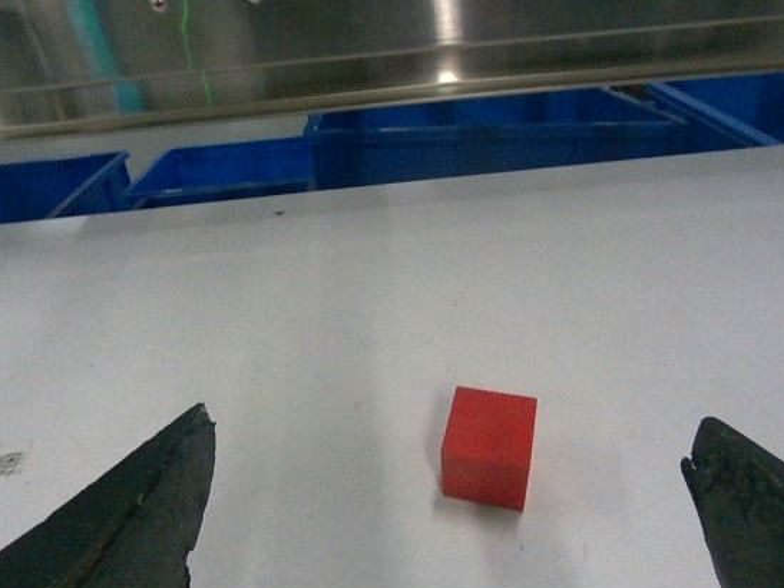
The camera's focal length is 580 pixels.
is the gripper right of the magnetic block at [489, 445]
no

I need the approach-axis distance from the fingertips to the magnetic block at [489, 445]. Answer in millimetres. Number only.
93

